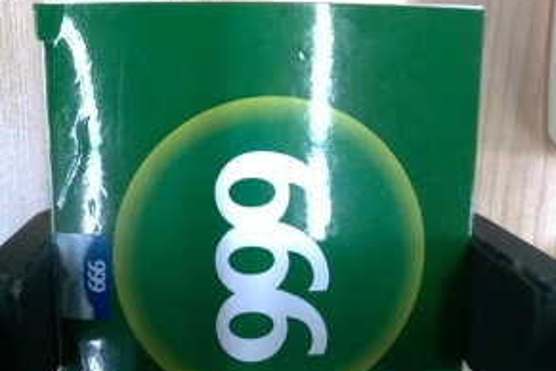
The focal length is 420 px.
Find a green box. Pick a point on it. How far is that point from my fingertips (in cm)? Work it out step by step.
Where the fingertips would meet: pixel (251, 232), depth ≈ 11.2 cm
Green box: pixel (262, 123), depth ≈ 7.1 cm
Forward = object depth - fingertip depth = 7.1 - 11.2 = -4.1 cm
Right of the fingertips ≈ -0.1 cm
Down from the fingertips ≈ -2.2 cm
Straight-line distance = √(forward² + right² + down²) = √((-4.1)² + (-0.1)² + (-2.2)²) = 4.7 cm
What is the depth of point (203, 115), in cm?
7.1
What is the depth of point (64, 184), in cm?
7.2
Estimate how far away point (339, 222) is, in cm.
7.4
